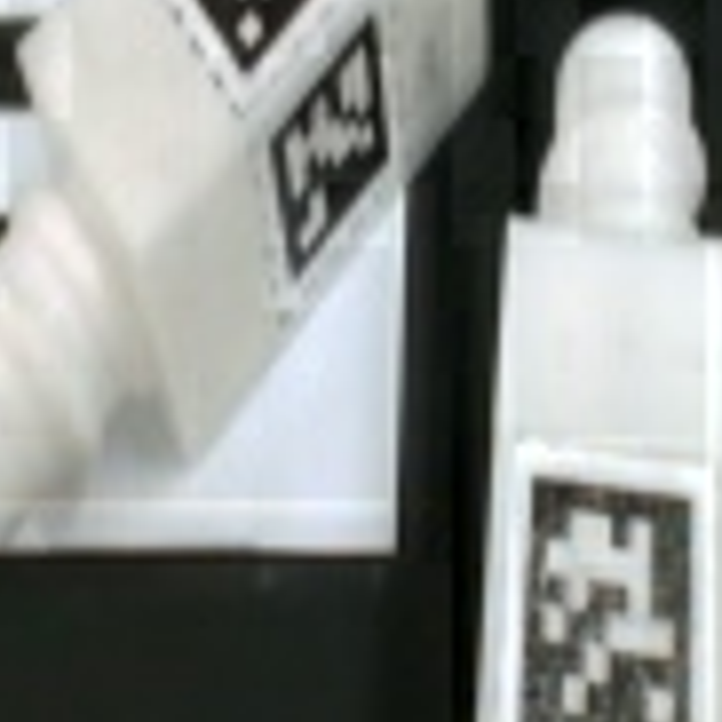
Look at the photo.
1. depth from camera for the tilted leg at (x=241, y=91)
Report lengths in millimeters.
Around 179 millimeters.
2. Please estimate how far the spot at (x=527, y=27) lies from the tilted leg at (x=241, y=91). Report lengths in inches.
Around 2.4 inches.
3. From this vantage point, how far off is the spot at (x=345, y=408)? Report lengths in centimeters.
Around 19.5 centimeters.
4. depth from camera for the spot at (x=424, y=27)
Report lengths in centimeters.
Around 19.7 centimeters.
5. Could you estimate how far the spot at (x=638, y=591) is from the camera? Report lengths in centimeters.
Around 14.6 centimeters.
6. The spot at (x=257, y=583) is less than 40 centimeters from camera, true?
Yes.
